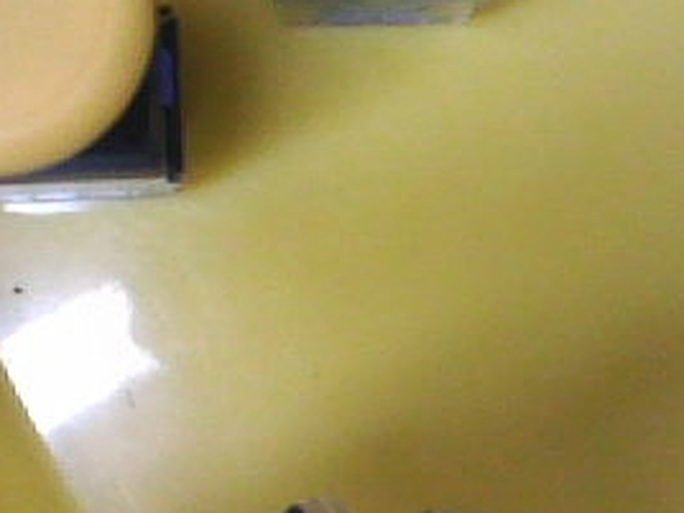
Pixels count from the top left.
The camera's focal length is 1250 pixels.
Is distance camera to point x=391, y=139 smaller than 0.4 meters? Yes.
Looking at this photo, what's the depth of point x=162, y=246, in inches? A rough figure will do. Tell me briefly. Point x=162, y=246 is at a depth of 9 inches.
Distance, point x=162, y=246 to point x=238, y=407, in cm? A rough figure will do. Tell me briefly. Between point x=162, y=246 and point x=238, y=407, the distance is 3 centimeters.
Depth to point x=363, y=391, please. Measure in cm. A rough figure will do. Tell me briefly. Looking through the camera, point x=363, y=391 is about 22 centimeters away.
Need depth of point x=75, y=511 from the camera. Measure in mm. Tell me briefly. Point x=75, y=511 is at a depth of 215 millimeters.
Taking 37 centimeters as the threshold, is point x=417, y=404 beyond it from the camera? No.
